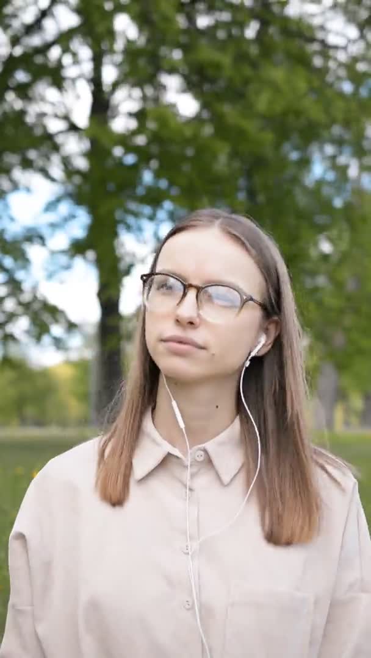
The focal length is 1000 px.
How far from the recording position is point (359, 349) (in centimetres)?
1589

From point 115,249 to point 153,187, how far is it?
989 mm

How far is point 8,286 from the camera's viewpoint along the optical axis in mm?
13875

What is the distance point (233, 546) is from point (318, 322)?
43.3 feet

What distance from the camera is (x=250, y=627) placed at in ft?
7.95

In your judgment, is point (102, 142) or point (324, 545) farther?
point (102, 142)

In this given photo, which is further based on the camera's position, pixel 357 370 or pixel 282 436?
pixel 357 370

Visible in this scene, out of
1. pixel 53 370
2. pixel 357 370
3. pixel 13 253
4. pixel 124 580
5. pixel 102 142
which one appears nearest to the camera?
pixel 124 580

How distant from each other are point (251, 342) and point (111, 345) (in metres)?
11.2

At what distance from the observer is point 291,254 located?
1203cm

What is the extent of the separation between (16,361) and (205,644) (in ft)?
43.5

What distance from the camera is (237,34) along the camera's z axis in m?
12.5

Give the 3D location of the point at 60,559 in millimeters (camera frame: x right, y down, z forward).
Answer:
(-314, 581, 2514)

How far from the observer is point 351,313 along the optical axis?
16.0m

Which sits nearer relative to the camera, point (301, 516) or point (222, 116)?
point (301, 516)

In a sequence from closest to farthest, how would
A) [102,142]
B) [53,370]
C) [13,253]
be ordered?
[102,142]
[13,253]
[53,370]

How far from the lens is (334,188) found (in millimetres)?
15438

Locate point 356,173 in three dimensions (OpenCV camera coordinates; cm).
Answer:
(265, -241, 1548)

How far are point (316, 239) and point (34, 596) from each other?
12.1 meters

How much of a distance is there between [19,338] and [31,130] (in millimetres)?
2908

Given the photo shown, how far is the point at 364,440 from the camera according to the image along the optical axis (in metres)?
19.2

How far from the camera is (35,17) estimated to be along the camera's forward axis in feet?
45.9

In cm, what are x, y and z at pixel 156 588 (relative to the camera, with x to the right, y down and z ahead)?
(-7, 63, 243)
